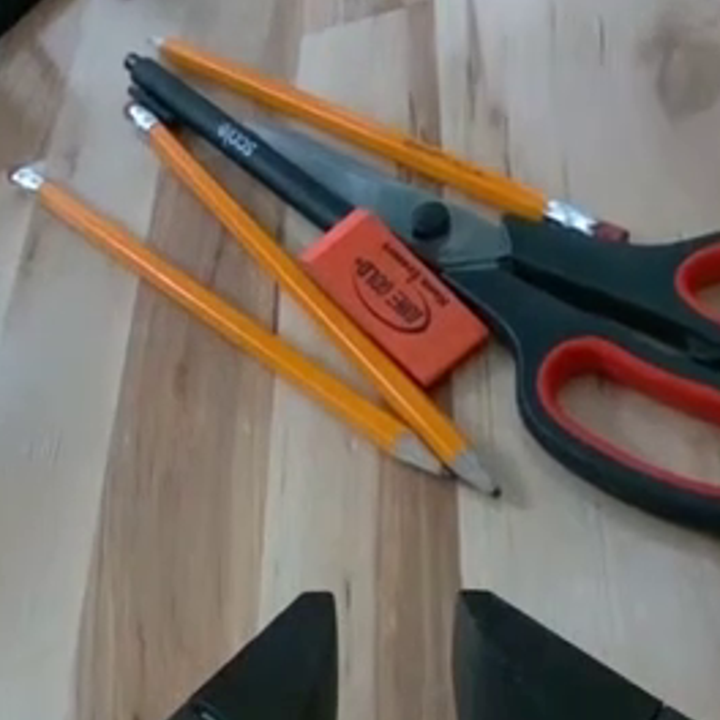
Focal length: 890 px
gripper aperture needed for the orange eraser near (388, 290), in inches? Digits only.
0.8
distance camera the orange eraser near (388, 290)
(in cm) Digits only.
21.0
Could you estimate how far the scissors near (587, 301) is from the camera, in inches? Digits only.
7.8
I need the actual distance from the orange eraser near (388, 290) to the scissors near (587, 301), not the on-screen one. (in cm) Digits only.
4.6
